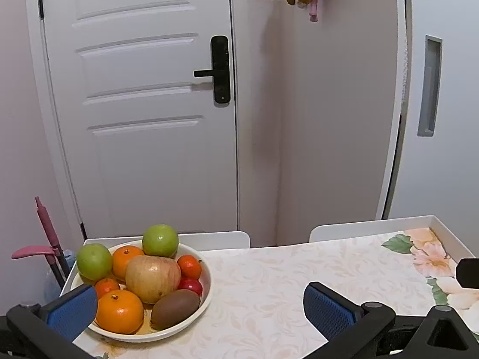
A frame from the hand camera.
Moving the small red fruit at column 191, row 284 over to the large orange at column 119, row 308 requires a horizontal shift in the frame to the left.
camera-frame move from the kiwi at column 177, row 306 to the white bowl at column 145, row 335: 1.4 inches left, 1.1 inches down and 1.1 inches back
